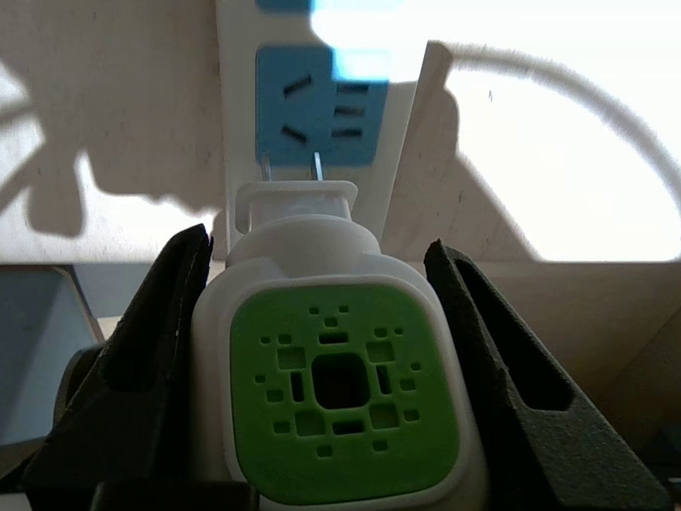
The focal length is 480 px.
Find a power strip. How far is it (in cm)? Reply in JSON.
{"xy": [306, 107], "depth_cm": 12.8}
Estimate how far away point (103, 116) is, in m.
0.150
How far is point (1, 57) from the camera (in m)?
0.137
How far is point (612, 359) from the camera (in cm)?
141.9
